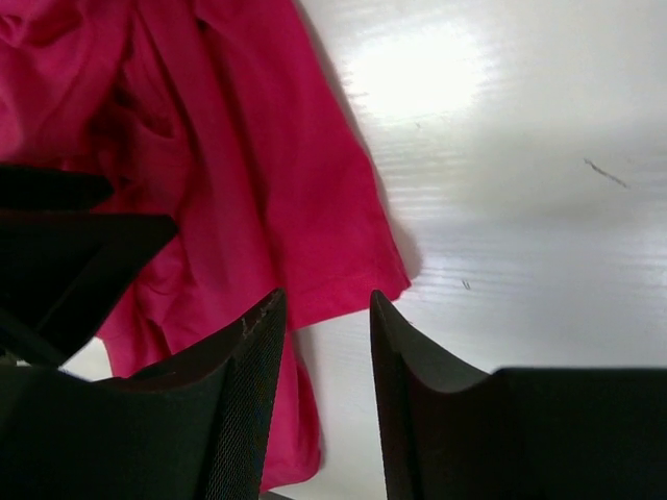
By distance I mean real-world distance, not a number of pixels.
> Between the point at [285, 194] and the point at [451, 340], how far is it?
4.4 inches.
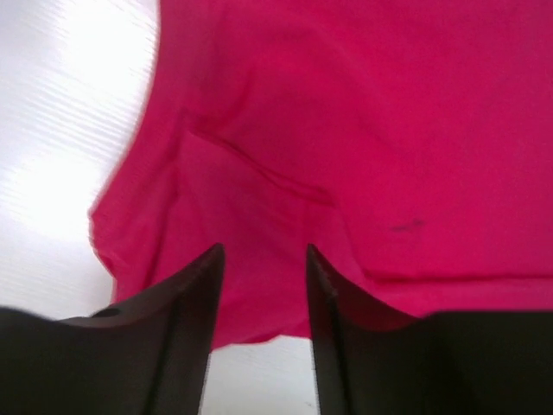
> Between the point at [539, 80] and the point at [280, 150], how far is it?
8.6 inches.
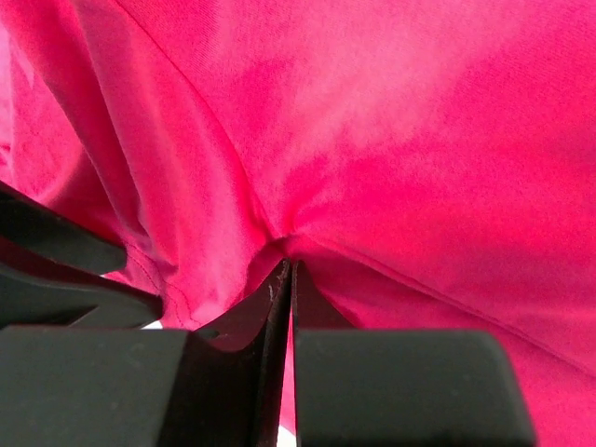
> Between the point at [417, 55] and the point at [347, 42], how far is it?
0.8 inches.
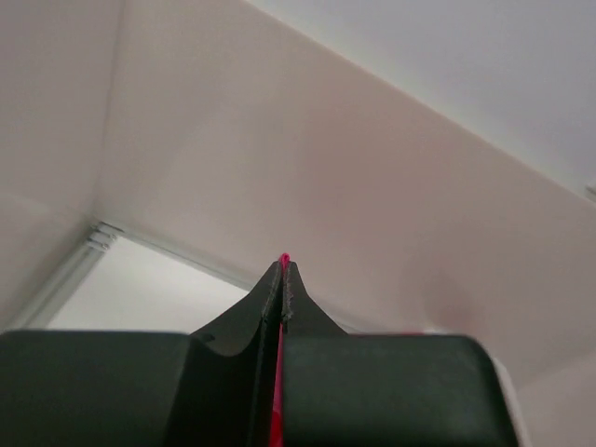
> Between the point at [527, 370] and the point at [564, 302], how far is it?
11.1 inches.
